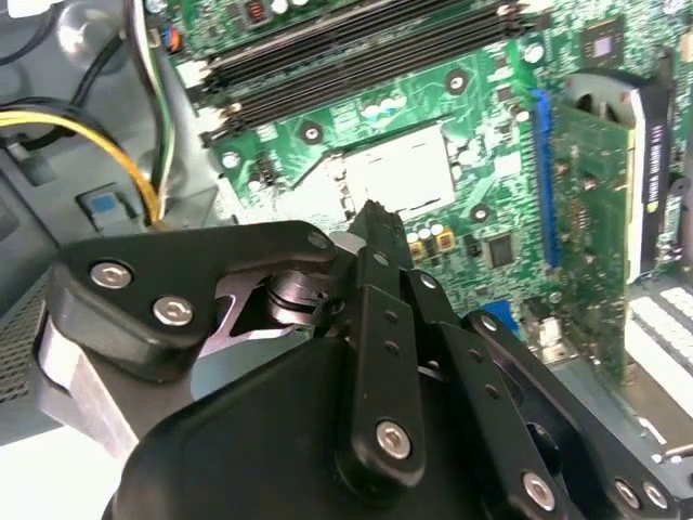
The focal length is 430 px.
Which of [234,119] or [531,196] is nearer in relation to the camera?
[234,119]

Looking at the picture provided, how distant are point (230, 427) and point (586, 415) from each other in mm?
82

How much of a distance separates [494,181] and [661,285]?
0.144 meters

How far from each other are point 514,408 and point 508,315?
7.81 inches

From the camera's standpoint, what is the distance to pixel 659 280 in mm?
282

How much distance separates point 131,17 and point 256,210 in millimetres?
102

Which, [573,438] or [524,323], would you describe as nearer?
[573,438]

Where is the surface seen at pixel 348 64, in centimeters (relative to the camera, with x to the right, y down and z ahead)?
(0.1, -8.9, 19.6)

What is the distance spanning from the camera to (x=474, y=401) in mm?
80

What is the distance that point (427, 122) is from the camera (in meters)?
0.217

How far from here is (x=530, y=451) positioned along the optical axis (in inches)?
2.92

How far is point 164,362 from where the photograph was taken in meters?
0.069

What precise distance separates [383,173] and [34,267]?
0.634 ft

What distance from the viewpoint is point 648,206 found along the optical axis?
0.172 m

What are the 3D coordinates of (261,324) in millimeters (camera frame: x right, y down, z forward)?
(-21, 17, 109)

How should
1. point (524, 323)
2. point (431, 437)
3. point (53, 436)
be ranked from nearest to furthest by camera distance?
point (431, 437) → point (53, 436) → point (524, 323)

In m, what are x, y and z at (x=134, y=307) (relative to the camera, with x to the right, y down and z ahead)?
(-0.034, 0.008, 0.069)

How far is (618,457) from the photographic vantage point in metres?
0.089

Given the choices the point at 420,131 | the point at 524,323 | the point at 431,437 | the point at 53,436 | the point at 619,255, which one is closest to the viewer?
the point at 431,437

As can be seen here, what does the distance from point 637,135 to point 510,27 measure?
2.94 inches

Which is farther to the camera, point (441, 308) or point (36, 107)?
point (36, 107)

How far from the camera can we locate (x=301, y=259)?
10.6cm

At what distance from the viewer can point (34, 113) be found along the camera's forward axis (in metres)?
0.150
